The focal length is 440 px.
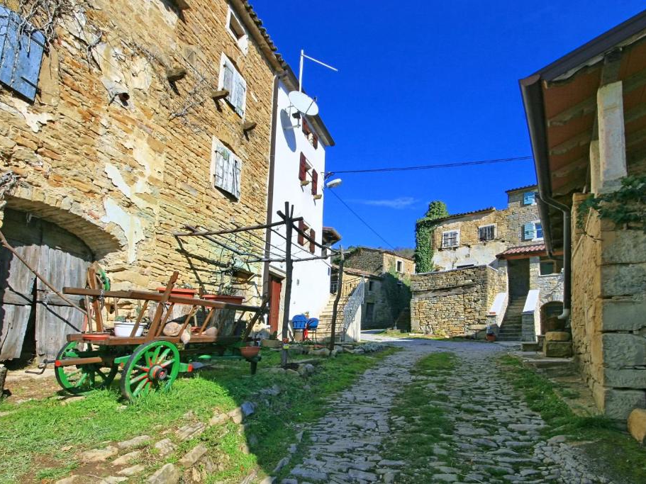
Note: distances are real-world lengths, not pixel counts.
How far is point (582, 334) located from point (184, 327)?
5.33 m

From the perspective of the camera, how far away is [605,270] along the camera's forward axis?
176 inches

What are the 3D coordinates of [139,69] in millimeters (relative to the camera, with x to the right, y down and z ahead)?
(-3495, -3290, 8281)

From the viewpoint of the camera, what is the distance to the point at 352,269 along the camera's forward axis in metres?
30.7

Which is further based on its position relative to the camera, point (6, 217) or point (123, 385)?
point (6, 217)

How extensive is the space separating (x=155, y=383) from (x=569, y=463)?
4.08 metres

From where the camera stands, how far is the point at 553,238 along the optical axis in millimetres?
11082

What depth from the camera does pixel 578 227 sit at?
598 centimetres

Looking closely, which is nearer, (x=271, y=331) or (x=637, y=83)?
(x=637, y=83)

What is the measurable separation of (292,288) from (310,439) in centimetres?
1094

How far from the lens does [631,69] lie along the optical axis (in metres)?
5.11

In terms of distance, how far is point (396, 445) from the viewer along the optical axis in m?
4.44

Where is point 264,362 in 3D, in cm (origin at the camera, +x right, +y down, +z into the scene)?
(-108, 223, 811)

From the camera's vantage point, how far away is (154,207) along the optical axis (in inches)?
332

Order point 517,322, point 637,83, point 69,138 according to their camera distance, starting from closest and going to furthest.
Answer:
point 637,83, point 69,138, point 517,322

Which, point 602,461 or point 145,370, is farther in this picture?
point 145,370

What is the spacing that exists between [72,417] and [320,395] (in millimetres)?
3695

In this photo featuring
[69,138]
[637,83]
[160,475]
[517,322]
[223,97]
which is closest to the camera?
[160,475]

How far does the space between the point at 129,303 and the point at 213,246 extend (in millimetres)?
3110

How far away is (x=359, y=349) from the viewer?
1200 cm

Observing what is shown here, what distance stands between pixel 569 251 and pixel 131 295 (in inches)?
298

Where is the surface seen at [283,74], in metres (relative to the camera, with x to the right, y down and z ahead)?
(-1.33, -5.68, 14.87)

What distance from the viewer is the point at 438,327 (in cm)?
2442
